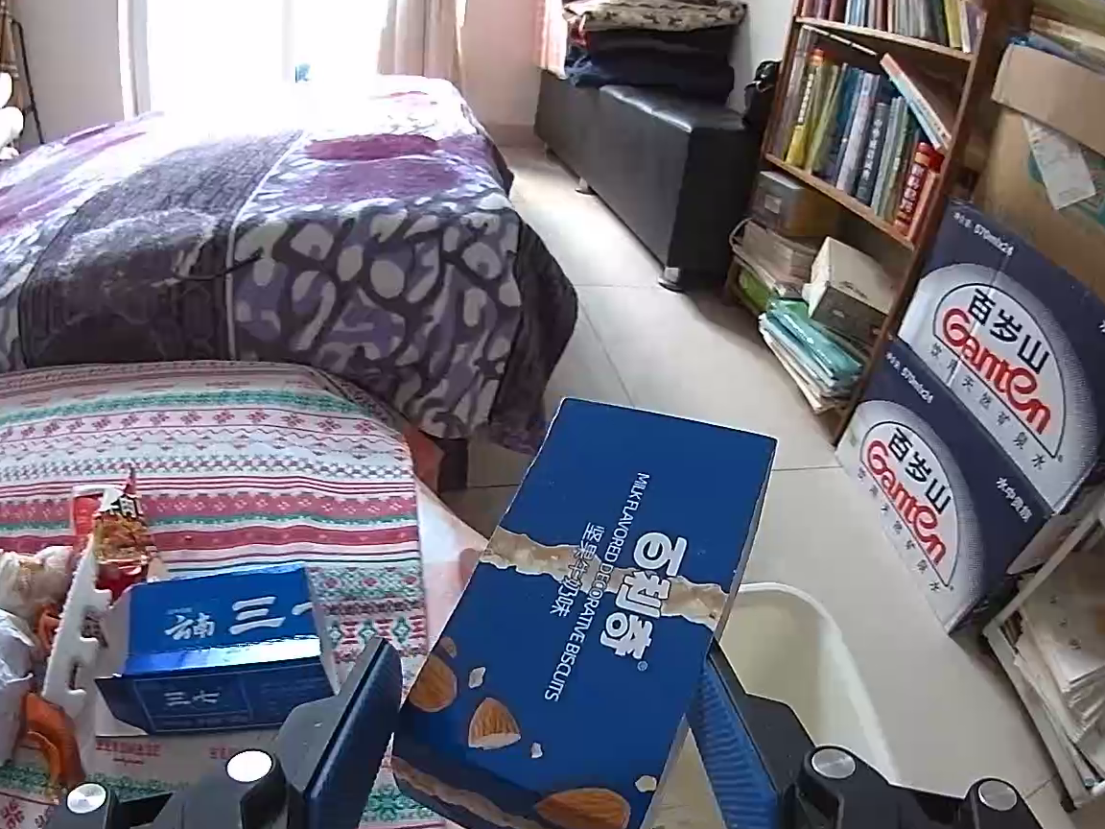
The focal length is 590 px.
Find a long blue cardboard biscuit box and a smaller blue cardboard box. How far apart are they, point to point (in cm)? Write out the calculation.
Long blue cardboard biscuit box: at (592, 627), depth ≈ 11.1 cm
Smaller blue cardboard box: at (218, 647), depth ≈ 24.0 cm
Difference across the image ≈ 16.5 cm
Depth difference = 24.0 − 11.1 = 12.9 cm
Straight-line distance = √(difference across the image² + depth difference²) = √(16.5² + 12.9²) = 20.9 cm
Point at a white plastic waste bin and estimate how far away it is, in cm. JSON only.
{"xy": [822, 637], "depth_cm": 32.9}
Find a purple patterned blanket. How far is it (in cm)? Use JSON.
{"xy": [218, 253], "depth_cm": 45.2}
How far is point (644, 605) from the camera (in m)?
0.11
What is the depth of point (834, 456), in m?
0.88
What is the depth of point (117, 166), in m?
0.69
